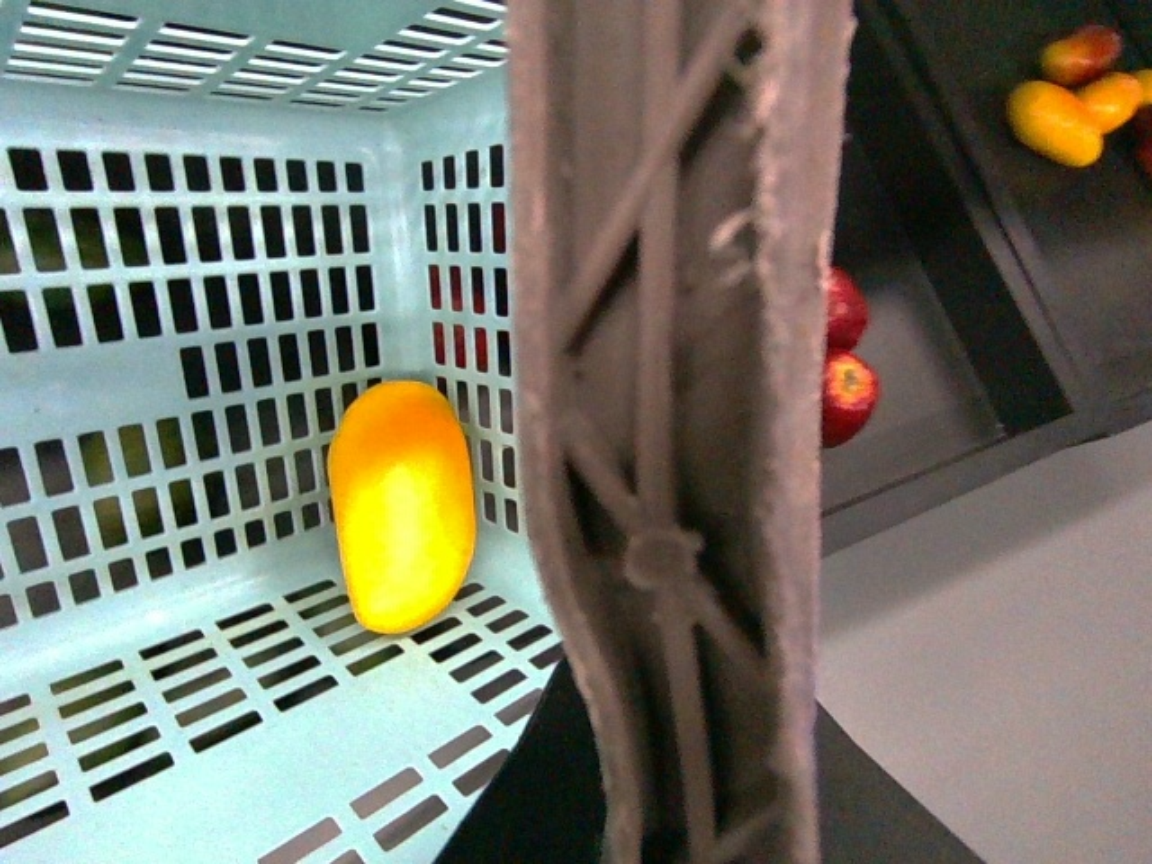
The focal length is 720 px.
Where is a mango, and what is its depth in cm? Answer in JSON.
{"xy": [400, 510], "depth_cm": 29.3}
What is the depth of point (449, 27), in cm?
22.4
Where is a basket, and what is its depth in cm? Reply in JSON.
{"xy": [182, 270], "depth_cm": 27.8}
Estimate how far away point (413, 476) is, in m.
0.30
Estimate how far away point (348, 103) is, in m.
0.29
